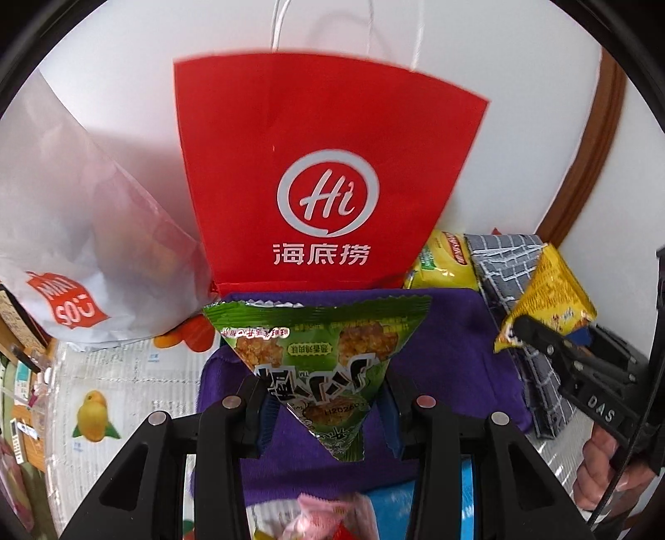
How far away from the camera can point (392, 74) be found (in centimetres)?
12.0

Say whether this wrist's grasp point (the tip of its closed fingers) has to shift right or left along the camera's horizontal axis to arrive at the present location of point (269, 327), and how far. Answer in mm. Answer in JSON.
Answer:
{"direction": "left", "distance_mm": 19}

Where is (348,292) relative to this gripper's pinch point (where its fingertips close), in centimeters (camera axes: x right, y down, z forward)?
(2.4, -3.1, 16.1)

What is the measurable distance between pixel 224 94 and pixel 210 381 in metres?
0.228

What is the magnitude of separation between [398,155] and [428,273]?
190 millimetres

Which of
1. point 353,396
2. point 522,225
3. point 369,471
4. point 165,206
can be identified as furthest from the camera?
point 522,225

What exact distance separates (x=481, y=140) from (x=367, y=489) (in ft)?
1.508

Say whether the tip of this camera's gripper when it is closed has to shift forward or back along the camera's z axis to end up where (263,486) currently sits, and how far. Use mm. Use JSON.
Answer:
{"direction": "forward", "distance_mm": 24}

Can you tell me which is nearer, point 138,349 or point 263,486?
point 263,486

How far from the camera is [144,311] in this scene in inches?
8.15

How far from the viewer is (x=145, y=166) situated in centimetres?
22.6

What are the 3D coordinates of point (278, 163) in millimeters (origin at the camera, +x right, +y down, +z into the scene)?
(-36, -92, 168)

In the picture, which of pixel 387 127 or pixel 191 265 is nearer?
pixel 387 127

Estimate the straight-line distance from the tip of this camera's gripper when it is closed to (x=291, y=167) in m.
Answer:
0.134

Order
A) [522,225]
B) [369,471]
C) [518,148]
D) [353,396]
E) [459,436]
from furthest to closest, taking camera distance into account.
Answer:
[522,225]
[518,148]
[369,471]
[353,396]
[459,436]

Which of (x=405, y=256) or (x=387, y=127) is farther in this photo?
(x=405, y=256)

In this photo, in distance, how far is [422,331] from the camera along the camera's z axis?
0.304 metres

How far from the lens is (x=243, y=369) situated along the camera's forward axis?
0.241m

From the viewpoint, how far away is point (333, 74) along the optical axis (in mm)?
119

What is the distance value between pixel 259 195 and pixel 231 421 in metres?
0.167

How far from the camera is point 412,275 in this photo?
320 mm

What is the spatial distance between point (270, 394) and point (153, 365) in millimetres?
235

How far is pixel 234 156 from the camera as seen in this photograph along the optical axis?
156 millimetres

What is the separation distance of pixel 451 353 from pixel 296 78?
325 millimetres

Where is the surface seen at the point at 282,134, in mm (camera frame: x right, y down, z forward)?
(-31, -105, 151)

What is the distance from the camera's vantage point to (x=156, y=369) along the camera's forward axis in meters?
0.230

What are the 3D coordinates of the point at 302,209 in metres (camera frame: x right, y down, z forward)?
(-0.021, -0.066, 0.205)
